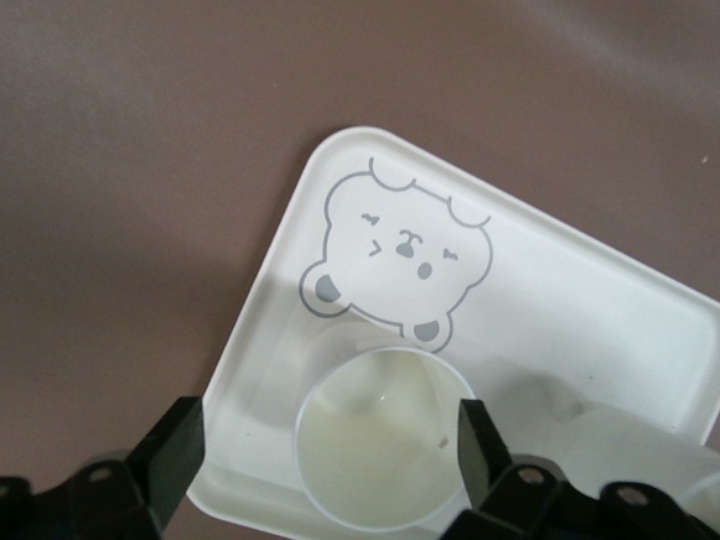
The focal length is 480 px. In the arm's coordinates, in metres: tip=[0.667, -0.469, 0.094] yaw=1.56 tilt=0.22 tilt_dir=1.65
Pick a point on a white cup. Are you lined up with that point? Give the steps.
White cup: at (377, 421)
Where the gripper would land: (309, 368)
Offset right in the picture ≈ 0.038 m
Offset up in the picture ≈ -0.040 m
Picture right, in the arm's axes = (cos(yaw), sin(yaw)) = (cos(1.56), sin(1.56)) = (0.011, 1.000)
Picture up, in the arm's axes = (-sin(yaw), cos(yaw)) = (-1.000, 0.011)
Move = offset right × picture right + offset up × picture up = 0.038 × (0.011, 1.000) + (-0.040) × (-1.000, 0.011) = (0.040, 0.038) m
Goal = tip + move = (0.667, -0.469) + (0.040, 0.038) = (0.707, -0.431) m
Distance to move = √(0.040² + 0.038²) = 0.055 m
Lined up (within 0.02 m)? 0.055 ≥ 0.02, so no
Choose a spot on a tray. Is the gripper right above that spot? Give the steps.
Tray: at (394, 239)
Where the gripper would land: (309, 368)
Offset right in the picture ≈ 0.052 m
Offset up in the picture ≈ 0.060 m
Picture right, in the arm's axes = (cos(yaw), sin(yaw)) = (cos(1.56), sin(1.56)) = (0.011, 1.000)
Picture up, in the arm's axes = (-sin(yaw), cos(yaw)) = (-1.000, 0.011)
Move = offset right × picture right + offset up × picture up = 0.052 × (0.011, 1.000) + 0.060 × (-1.000, 0.011) = (-0.059, 0.053) m
Goal = tip + move = (0.667, -0.469) + (-0.059, 0.053) = (0.608, -0.416) m
Distance to move = √((-0.059)² + 0.053²) = 0.079 m
Lined up (within 0.02 m)? 0.079 ≥ 0.02, so no
